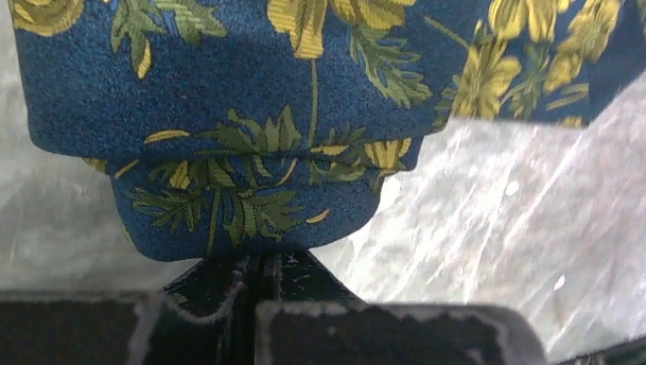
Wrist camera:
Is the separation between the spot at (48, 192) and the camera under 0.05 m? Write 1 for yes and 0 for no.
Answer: 0
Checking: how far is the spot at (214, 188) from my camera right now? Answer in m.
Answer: Its depth is about 0.091 m.
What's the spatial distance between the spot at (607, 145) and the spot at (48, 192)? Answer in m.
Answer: Looks like 0.267 m.
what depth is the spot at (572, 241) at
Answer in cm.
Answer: I'd say 28.1 cm.
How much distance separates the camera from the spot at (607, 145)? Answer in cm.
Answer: The depth is 25.6 cm.
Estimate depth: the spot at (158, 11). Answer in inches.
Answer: Somewhere near 2.7 in.
